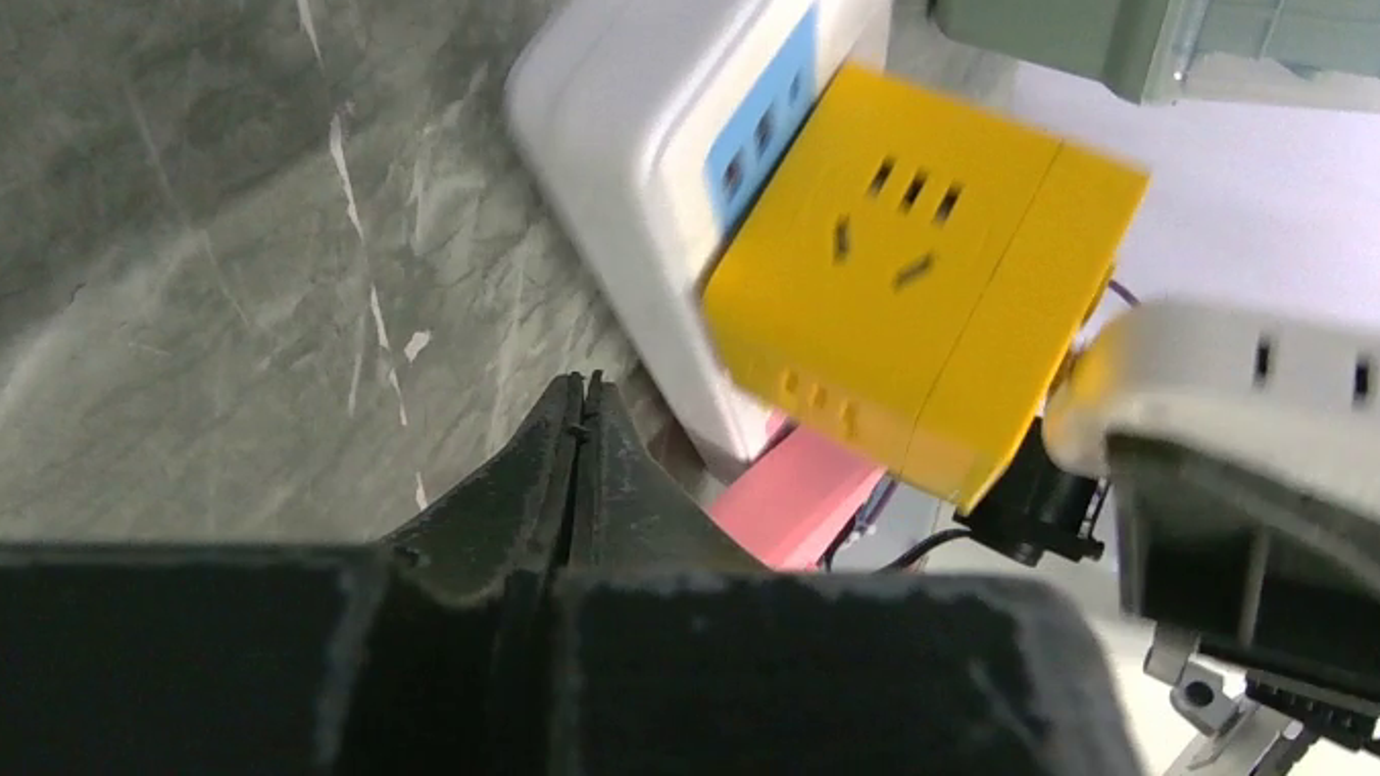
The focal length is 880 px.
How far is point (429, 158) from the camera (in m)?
0.20
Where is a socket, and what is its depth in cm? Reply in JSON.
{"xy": [1344, 407], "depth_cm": 13.0}
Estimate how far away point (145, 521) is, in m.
0.17
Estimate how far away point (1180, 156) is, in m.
0.68
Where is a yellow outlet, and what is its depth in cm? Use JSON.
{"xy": [905, 280], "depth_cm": 15.1}
